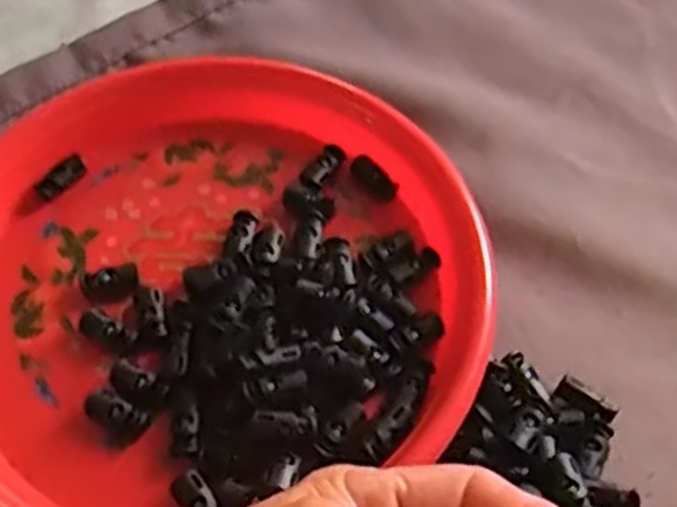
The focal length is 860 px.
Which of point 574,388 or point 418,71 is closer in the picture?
point 574,388

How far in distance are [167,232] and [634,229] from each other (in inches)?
9.13

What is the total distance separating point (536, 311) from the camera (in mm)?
406

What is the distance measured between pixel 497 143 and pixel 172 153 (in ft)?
0.56

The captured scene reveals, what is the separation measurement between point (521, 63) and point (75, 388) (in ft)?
0.95

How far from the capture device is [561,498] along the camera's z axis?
1.133 ft

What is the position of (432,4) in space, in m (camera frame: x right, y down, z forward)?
(0.054, -0.143, 0.493)

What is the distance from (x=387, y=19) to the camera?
489 millimetres

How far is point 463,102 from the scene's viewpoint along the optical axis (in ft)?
1.52

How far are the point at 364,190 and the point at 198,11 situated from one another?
0.16 meters

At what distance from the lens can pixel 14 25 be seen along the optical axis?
0.51 metres

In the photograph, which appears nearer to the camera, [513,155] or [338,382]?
[338,382]

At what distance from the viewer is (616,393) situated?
15.16 inches

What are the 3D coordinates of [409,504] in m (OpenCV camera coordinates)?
(0.019, 0.067, 0.231)

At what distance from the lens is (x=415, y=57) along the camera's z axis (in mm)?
474

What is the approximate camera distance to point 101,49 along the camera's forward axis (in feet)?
1.60

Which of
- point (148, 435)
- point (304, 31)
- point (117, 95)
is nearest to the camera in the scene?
point (148, 435)

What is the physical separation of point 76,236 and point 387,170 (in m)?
0.16

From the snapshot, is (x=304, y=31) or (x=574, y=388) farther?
(x=304, y=31)

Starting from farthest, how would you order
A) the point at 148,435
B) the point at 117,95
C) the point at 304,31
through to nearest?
1. the point at 304,31
2. the point at 117,95
3. the point at 148,435

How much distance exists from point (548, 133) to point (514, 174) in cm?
3.5

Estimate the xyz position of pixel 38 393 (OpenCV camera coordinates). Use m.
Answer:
(-0.133, 0.062, 0.386)

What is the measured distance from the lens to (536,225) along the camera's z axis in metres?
0.43
